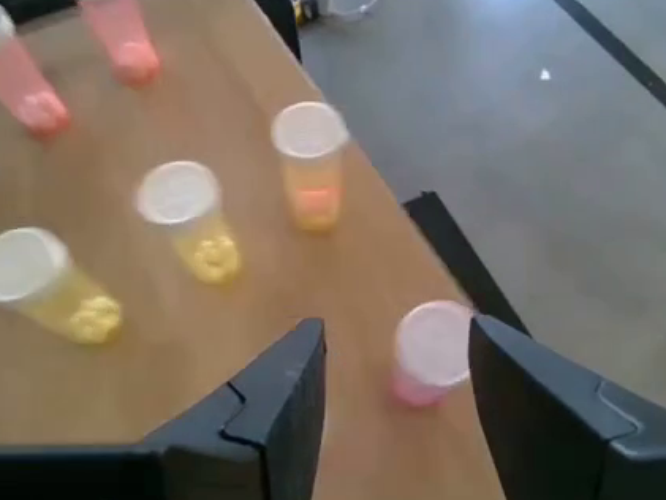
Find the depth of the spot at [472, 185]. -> 4.6 ft
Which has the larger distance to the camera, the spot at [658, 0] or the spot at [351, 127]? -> The spot at [658, 0]
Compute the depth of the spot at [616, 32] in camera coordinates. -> 5.4 ft
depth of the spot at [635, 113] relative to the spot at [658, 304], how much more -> 0.8 ft
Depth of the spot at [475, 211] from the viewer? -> 4.5 ft
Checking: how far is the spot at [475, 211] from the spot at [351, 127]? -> 1.4 ft
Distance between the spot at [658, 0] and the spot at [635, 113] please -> 1.8 ft
